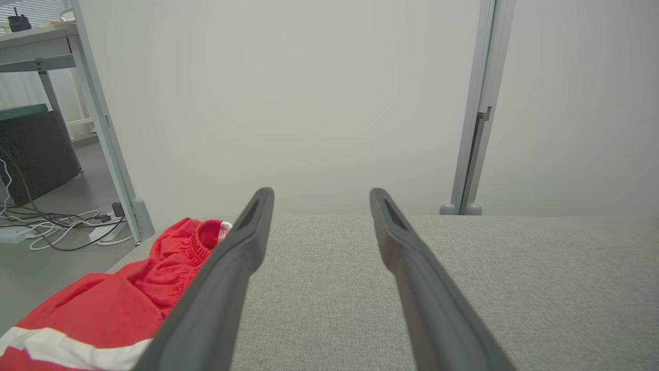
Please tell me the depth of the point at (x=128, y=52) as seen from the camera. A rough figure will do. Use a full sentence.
The distance from the camera to the point at (x=128, y=52) comes out to 624mm.

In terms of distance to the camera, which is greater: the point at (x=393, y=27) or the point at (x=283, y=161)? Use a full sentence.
Between the point at (x=393, y=27) and the point at (x=283, y=161), the one lying at greater depth is the point at (x=283, y=161).

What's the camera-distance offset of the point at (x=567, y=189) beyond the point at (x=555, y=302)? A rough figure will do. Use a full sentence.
With the point at (x=555, y=302) set to zero depth, the point at (x=567, y=189) sits at 415mm.

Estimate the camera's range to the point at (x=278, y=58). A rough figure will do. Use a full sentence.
Seen from the camera, the point at (x=278, y=58) lies at a depth of 600mm.

